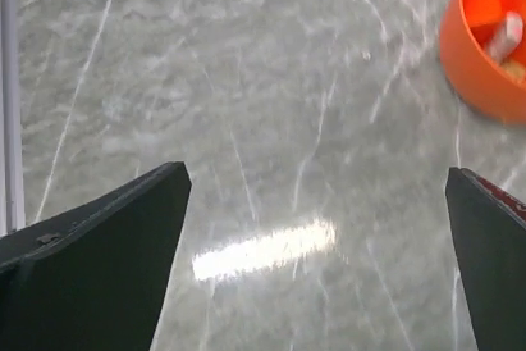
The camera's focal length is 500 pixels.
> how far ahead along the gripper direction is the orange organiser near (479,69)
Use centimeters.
19.1
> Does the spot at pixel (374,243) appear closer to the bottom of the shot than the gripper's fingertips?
yes
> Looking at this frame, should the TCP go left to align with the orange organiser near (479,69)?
no
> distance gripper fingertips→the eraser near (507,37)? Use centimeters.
26.8
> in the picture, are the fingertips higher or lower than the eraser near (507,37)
lower
